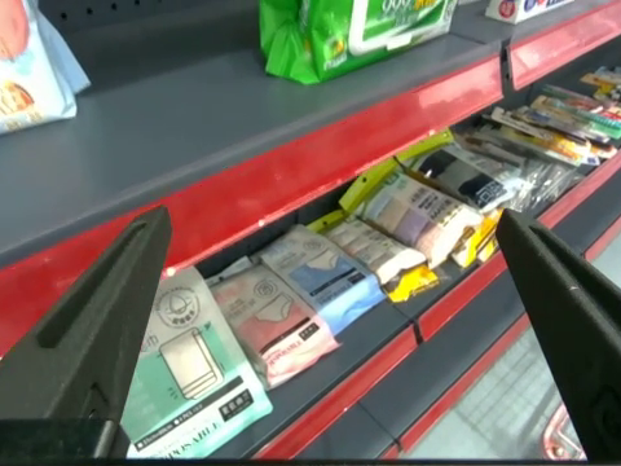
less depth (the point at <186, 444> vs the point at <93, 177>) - the point at <93, 177>
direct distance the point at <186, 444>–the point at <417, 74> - 47 cm
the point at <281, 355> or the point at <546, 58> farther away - the point at <281, 355>
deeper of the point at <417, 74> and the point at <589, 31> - the point at <589, 31>
